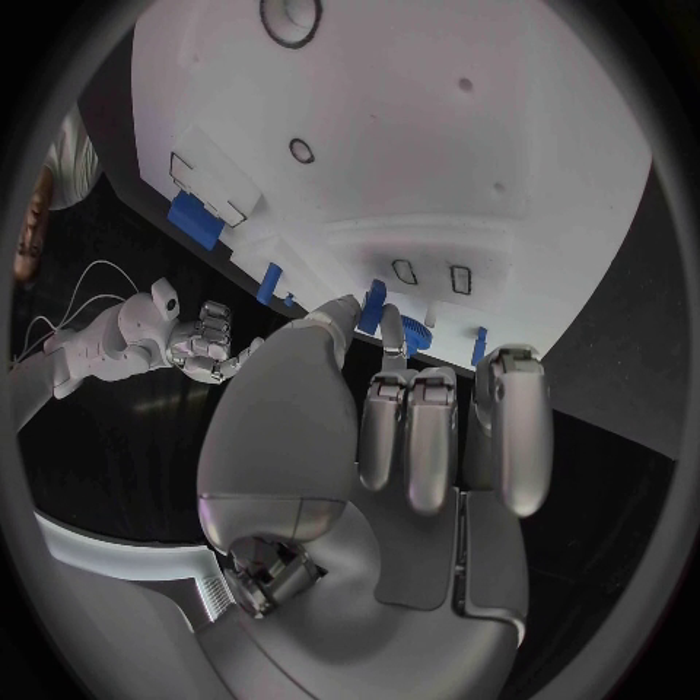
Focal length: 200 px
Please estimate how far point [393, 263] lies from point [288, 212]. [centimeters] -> ~7.8 cm
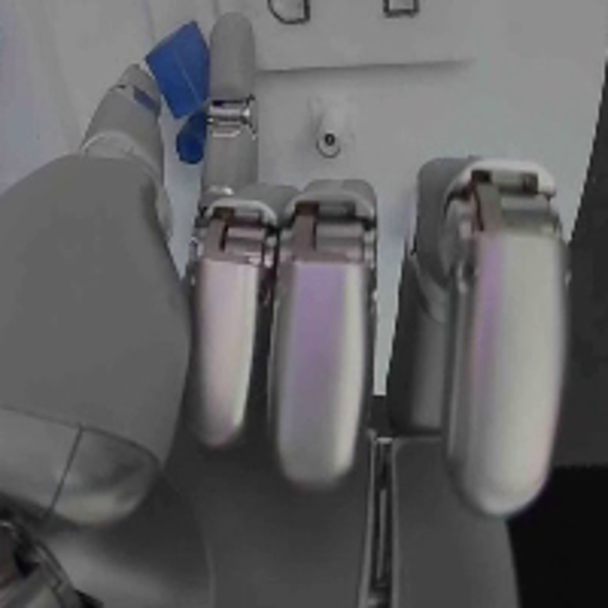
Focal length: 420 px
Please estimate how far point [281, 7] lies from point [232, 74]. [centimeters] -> ~2.8 cm
